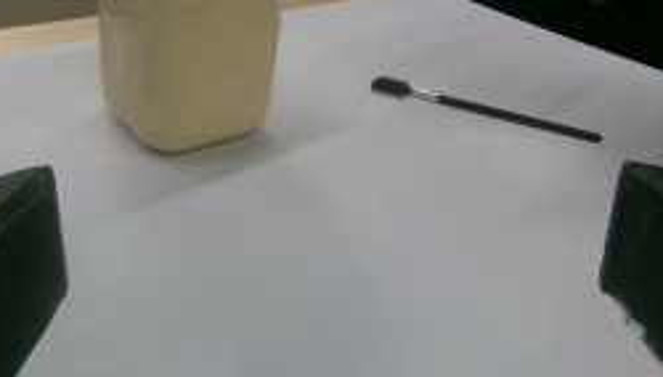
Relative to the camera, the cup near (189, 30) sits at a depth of 26.7 centimeters.
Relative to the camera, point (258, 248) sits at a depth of 26.4 centimeters.
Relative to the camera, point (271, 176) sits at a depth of 31.4 centimeters.
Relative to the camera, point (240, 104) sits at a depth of 31.7 centimeters.
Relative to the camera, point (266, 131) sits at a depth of 35.3 centimeters.
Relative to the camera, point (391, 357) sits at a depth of 22.7 centimeters.
